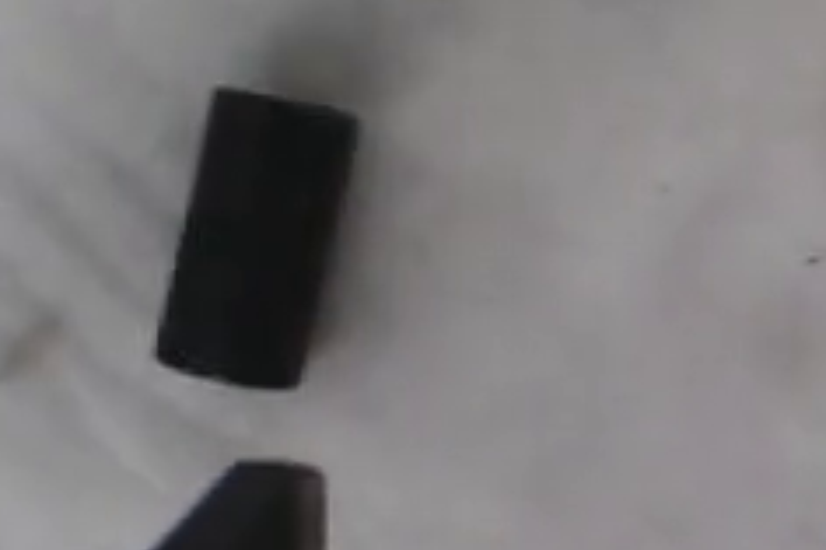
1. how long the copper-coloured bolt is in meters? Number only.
Can't see any copper-coloured bolt
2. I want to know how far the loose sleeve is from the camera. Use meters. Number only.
0.196
